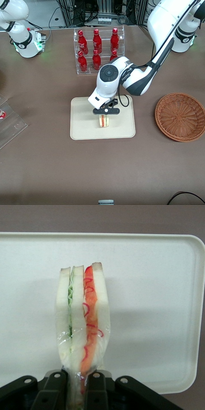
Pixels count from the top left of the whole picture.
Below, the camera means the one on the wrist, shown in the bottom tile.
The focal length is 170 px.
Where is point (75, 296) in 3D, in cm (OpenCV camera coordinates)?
(-2.4, -1.0, 14.7)

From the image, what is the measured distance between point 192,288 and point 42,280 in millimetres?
245

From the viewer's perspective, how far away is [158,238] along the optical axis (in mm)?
265

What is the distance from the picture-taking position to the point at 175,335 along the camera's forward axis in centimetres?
29.3

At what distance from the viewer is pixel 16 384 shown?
0.337 ft

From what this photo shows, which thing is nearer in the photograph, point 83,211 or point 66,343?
point 66,343

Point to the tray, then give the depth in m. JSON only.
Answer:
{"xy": [7, 303], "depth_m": 0.245}

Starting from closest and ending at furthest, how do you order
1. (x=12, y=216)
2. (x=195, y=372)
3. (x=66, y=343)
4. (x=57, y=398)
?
(x=57, y=398)
(x=66, y=343)
(x=12, y=216)
(x=195, y=372)

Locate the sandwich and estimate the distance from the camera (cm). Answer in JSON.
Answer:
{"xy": [83, 331], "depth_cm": 13.2}

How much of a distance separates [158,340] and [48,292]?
7.89 inches

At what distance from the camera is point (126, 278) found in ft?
0.872

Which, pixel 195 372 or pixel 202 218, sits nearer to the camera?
pixel 202 218

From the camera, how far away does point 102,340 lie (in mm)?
135

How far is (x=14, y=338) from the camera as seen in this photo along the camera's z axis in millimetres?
254

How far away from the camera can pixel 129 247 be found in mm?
260

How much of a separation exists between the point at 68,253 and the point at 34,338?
0.469ft

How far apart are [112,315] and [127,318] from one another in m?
0.026

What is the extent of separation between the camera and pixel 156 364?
0.296 m

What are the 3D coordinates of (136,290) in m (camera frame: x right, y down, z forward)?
(0.054, -0.027, 0.271)
